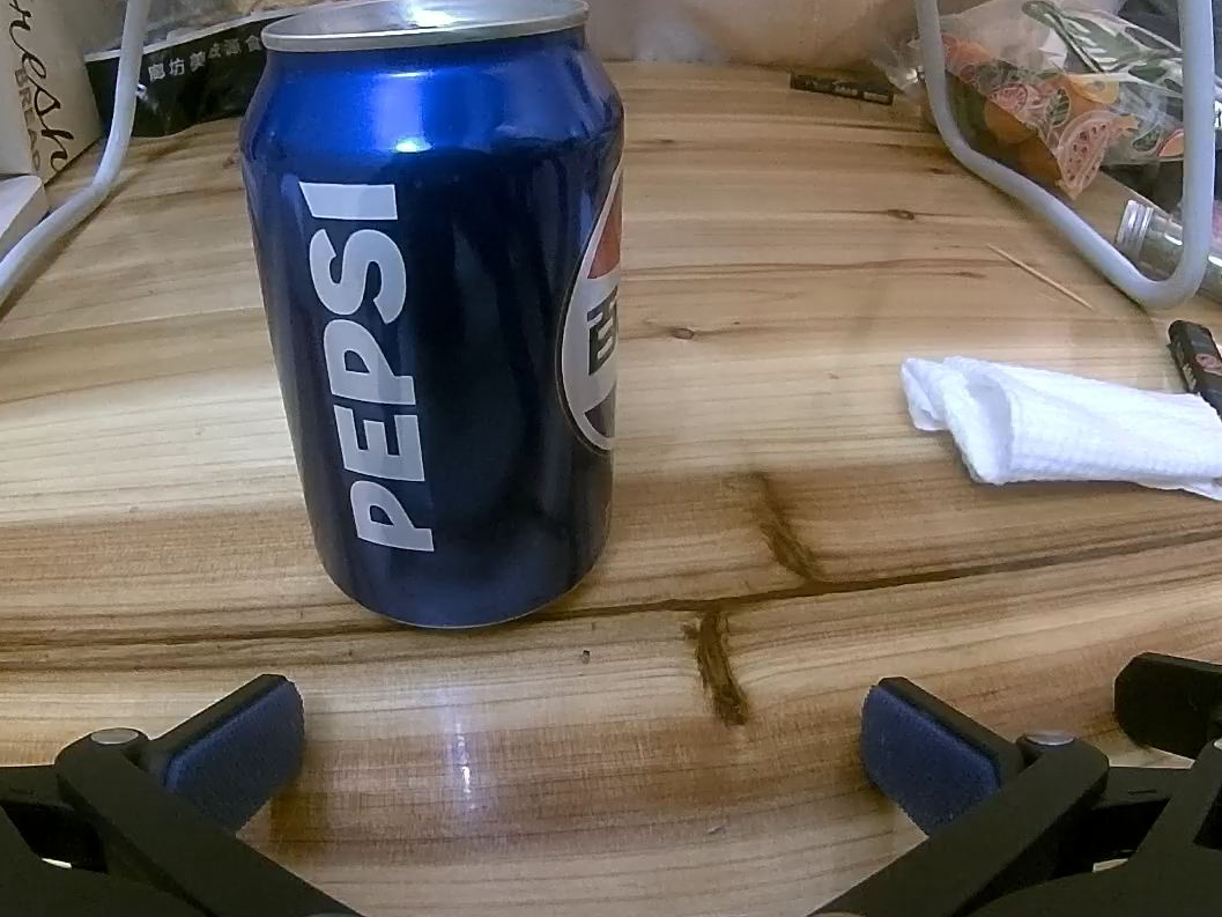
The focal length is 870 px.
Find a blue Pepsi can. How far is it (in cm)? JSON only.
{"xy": [443, 319], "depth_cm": 12.9}
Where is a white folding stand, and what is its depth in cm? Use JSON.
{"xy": [1198, 82], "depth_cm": 21.9}
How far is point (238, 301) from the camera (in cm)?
29.5
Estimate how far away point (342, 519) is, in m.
0.157
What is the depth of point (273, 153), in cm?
12.2
